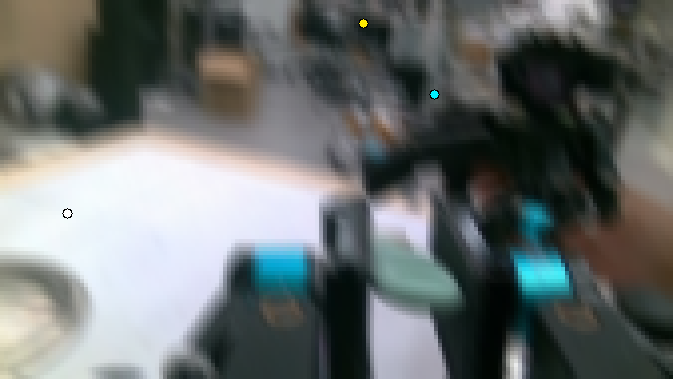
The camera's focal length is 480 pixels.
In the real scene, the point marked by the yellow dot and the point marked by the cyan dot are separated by 80 centimetres, point to point.
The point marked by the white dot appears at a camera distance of 47 centimetres.
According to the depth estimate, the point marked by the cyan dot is 365 centimetres from the camera.
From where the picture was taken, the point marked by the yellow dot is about 382 centimetres away.
